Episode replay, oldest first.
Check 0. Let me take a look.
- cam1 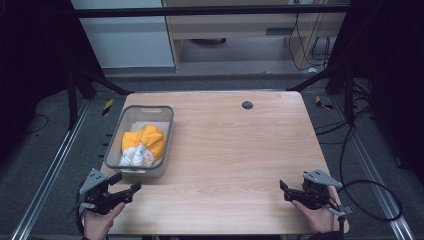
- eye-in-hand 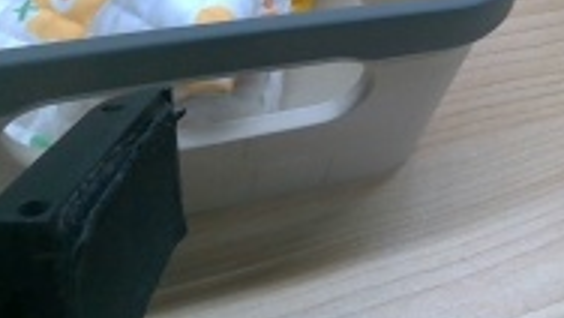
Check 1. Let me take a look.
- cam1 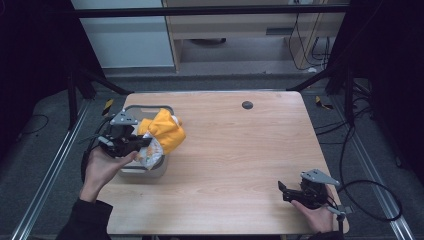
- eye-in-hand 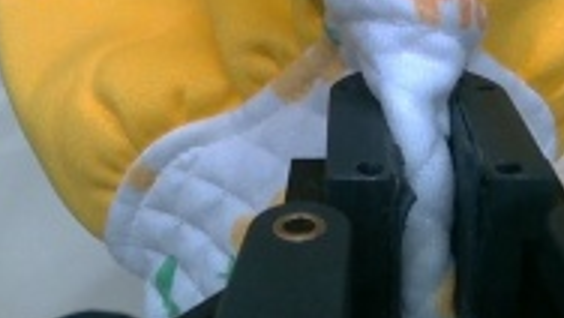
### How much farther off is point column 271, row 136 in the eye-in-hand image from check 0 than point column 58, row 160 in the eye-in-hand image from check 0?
3.7 inches.

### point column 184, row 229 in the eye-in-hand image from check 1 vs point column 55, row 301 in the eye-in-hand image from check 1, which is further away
Point column 55, row 301 in the eye-in-hand image from check 1.

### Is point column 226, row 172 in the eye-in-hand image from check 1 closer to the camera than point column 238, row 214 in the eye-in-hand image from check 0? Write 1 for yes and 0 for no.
1

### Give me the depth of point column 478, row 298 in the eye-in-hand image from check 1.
3.1 inches.

